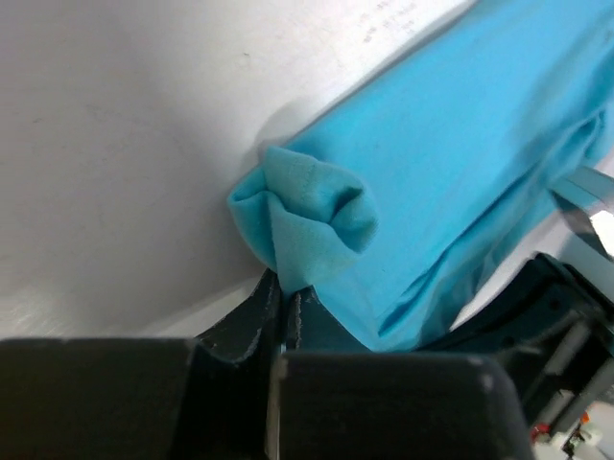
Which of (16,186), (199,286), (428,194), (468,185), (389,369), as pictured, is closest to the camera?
(389,369)

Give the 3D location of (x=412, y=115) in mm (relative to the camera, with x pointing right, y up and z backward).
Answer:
(46, 50, -161)

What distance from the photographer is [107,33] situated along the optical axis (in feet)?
0.284

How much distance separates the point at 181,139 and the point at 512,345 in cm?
21.6

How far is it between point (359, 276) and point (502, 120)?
0.394 feet

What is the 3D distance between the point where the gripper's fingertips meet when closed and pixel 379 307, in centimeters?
8.9

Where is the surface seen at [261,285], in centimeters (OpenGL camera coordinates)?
(-1.4, -1.7, -12.2)

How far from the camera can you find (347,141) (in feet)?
0.473

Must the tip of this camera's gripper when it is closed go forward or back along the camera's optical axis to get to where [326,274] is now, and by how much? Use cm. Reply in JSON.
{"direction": "back", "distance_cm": 1.8}

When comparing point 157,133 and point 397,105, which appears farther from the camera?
point 397,105

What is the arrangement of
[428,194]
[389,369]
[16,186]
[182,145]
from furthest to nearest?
1. [428,194]
2. [182,145]
3. [16,186]
4. [389,369]

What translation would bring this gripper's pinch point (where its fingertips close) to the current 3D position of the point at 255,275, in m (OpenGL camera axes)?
(-0.014, 0.000, -0.002)

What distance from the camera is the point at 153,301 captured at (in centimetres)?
12.7

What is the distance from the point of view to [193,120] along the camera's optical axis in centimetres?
10.8

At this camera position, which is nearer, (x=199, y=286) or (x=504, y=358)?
(x=199, y=286)

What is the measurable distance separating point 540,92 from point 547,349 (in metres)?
0.151

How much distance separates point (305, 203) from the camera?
127mm

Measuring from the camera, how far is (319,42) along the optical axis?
0.121 metres

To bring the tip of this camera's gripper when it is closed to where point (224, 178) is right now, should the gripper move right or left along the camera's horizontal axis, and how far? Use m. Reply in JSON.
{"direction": "left", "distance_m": 0.020}

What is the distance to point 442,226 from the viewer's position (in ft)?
0.726

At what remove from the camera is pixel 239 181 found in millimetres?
127

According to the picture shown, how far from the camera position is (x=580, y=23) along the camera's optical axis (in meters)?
0.212

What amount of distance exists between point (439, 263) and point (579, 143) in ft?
0.496

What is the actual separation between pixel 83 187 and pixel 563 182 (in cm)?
24.4

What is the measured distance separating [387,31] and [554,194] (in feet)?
0.514

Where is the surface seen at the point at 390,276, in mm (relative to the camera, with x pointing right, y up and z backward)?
(48, -25, -212)

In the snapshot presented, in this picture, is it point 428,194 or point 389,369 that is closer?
point 389,369
